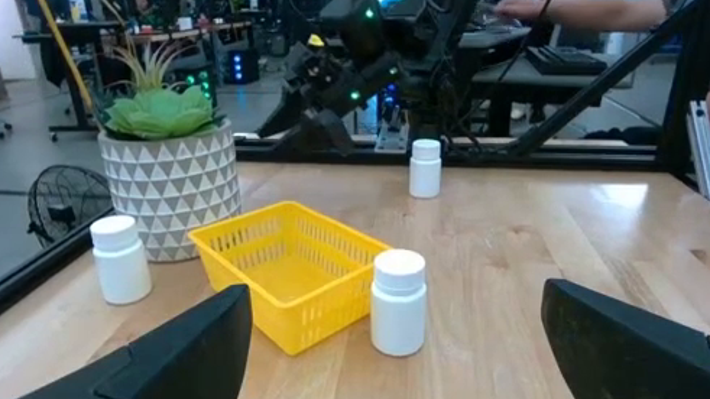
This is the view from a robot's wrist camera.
Estimate how far the basket near (289, 268) lies from the surface at (15, 117) in the physical scene. Measure in cm. 517.1
Depth estimate for the basket near (289, 268), please. Measure in cm. 45.6
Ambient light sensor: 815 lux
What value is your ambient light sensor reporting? 815 lux
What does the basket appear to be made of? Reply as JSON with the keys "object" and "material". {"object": "basket", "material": "plastic"}
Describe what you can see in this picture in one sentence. Beyond my two dark gripper fingers, a wooden table holds a yellow basket, three white bottles with white lids and a green plant in a patterned pot, with robotic equipment and desks in the background.
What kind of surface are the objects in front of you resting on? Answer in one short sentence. They are on a light wooden tabletop.
nearer the camera? the surface at (673, 271) or the surface at (58, 100) surface at (673, 271)
